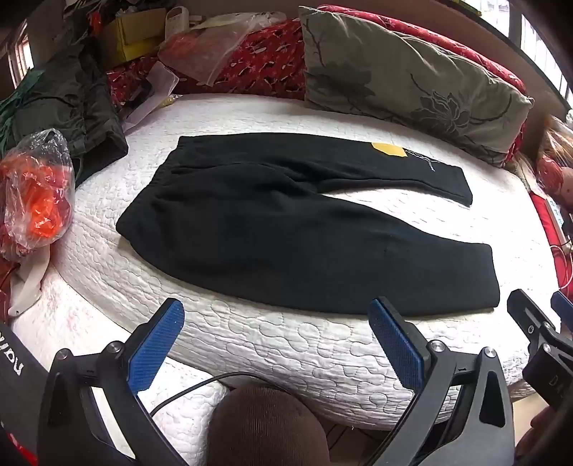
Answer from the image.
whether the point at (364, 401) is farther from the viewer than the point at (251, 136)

No.

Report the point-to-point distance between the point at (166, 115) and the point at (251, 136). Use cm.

35 cm.

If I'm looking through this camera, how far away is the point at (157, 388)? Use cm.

20 cm.

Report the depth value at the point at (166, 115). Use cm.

51 cm.

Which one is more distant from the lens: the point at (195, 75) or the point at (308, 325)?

The point at (195, 75).

